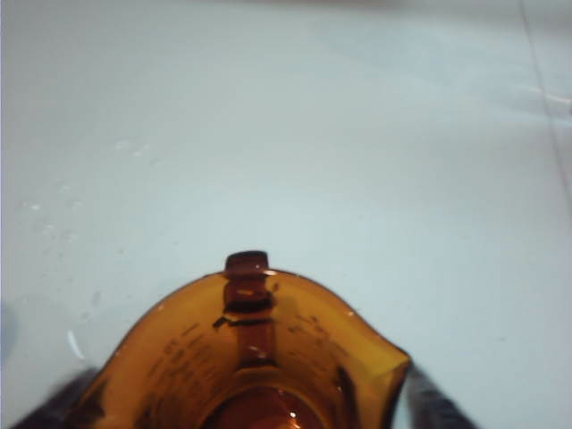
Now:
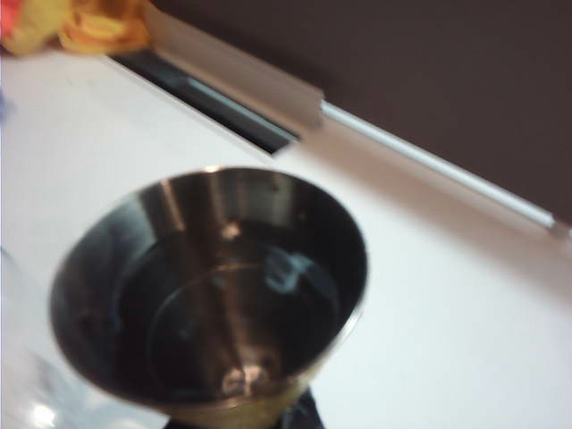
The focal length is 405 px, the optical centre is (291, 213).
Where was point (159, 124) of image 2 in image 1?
out of view
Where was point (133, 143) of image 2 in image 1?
out of view
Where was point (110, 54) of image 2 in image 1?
out of view
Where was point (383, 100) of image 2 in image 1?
out of view
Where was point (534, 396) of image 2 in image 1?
[288, 78]
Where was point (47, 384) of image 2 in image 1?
out of view
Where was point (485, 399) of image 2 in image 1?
[232, 94]
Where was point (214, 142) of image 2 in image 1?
out of view
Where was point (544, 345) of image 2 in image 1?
[299, 43]
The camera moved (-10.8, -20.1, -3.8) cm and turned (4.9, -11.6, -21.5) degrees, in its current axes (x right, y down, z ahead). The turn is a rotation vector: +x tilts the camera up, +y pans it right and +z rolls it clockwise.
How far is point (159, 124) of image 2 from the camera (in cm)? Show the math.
Match in image 1: out of view, so can't triangulate
Depth ≈ 53.0 cm
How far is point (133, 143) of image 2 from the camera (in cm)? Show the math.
Match in image 1: out of view, so can't triangulate
Depth ≈ 49.5 cm
